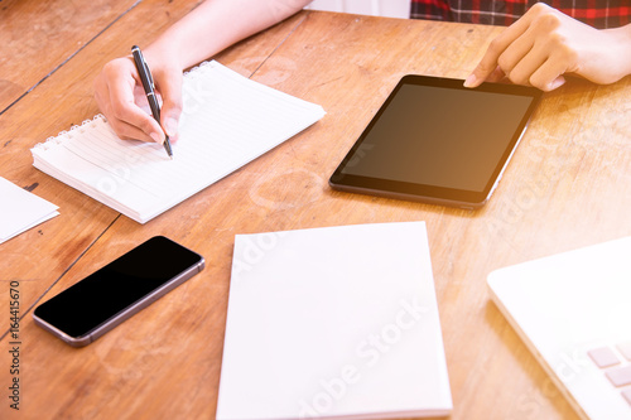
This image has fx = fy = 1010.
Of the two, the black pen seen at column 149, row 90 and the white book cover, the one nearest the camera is the white book cover.
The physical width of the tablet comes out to 112 millimetres.
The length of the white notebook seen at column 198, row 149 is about 236 millimetres.
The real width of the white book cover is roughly 142 millimetres.
